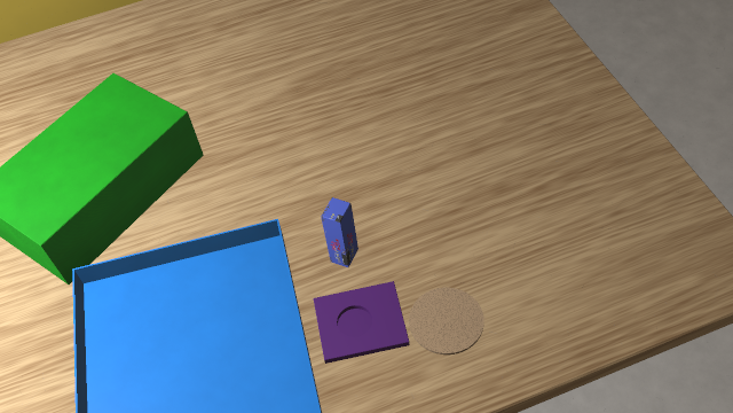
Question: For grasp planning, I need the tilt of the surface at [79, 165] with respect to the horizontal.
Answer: 0°

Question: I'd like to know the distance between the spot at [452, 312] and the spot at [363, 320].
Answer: 10.6 cm

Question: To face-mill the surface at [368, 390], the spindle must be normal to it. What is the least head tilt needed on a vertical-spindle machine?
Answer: 0°

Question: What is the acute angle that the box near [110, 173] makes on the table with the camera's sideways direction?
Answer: 54°

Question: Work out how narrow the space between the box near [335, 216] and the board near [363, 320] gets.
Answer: 3.8 cm

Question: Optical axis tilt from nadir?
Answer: 37°

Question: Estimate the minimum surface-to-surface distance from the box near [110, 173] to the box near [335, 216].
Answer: 25.6 cm

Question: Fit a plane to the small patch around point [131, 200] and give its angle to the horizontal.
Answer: 90°

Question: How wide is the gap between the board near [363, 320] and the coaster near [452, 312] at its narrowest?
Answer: 0.5 cm

